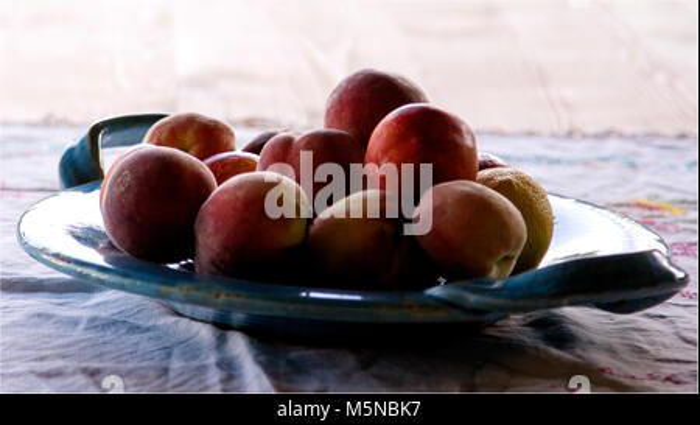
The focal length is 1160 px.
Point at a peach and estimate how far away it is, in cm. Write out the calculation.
Pixel: (367, 246)
Edge pixels: (315, 220), (434, 279)
Apparent span = sqrt((434 - 315)**2 + (279 - 220)**2) = 133 px
Real span ~ 7.5 cm
Distance from the camera = focal length * real span / apparent span = 1160 * 7.5 / 133 = 65.4 cm
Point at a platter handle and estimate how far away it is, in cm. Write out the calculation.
Pixel: (98, 139)
Edge pixels: (59, 178), (167, 114)
Apparent span = sqrt((167 - 59)**2 + (178 - 114)**2) = 126 px
Real span ~ 9.5 cm
Distance from the camera = focal length * real span / apparent span = 1160 * 9.5 / 126 = 87.5 cm
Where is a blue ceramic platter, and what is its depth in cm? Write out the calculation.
Pixel: (563, 273)
Edge pixels: (17, 235), (680, 287)
Apparent span = sqrt((680 - 17)**2 + (287 - 235)**2) = 665 px
Real span ~ 34.2 cm
Distance from the camera = focal length * real span / apparent span = 1160 * 34.2 / 665 = 59.7 cm
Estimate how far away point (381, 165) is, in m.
0.701
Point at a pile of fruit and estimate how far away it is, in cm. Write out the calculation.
Pixel: (333, 229)
Edge pixels: (100, 192), (548, 201)
Apparent span = sqrt((548 - 100)**2 + (201 - 192)**2) = 448 px
Real span ~ 26.2 cm
Distance from the camera = focal length * real span / apparent span = 1160 * 26.2 / 448 = 67.8 cm
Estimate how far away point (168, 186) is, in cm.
68.2
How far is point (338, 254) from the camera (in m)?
0.646
